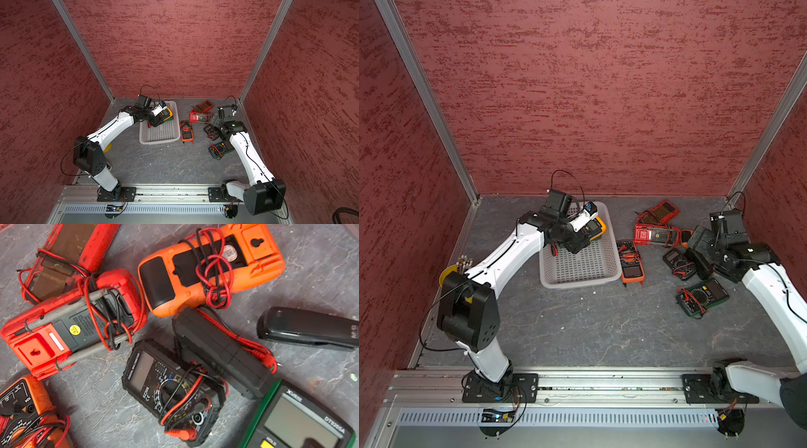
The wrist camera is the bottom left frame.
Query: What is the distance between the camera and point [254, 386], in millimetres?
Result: The camera is 241 mm from point [254, 386].
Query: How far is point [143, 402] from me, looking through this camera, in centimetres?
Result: Maybe 29.5 cm.
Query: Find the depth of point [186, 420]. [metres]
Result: 0.271 m from the camera.
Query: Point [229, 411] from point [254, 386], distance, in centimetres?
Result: Around 7.5 cm.
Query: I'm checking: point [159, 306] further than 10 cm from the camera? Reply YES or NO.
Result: YES
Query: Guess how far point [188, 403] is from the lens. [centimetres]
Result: 26.8 cm or so.
